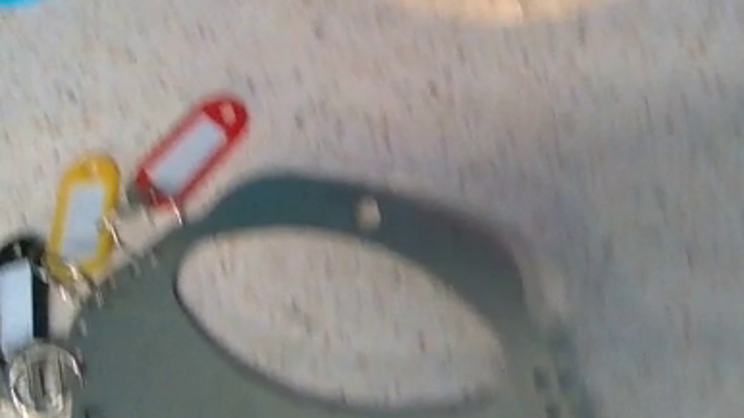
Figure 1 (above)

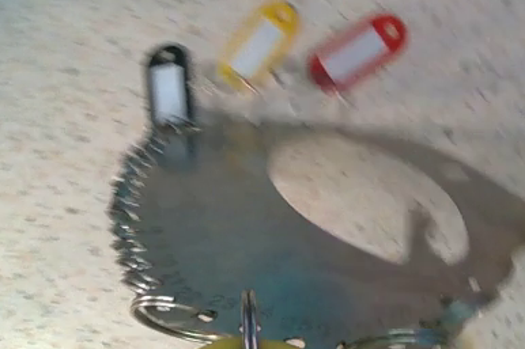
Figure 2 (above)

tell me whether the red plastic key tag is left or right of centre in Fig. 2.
Right.
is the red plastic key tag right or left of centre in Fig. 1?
Left.
